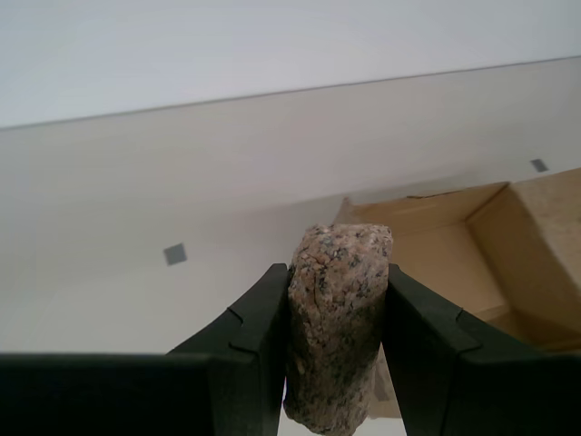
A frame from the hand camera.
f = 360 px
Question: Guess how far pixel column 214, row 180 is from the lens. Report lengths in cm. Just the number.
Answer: 49.5

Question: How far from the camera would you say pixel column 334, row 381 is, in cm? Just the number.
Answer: 8.3

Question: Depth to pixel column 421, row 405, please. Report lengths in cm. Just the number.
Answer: 7.2

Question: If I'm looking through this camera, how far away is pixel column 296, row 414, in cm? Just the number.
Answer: 8.6

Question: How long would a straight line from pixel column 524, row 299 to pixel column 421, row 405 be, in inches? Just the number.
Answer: 17.8

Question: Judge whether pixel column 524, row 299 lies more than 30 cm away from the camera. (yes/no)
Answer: Yes.

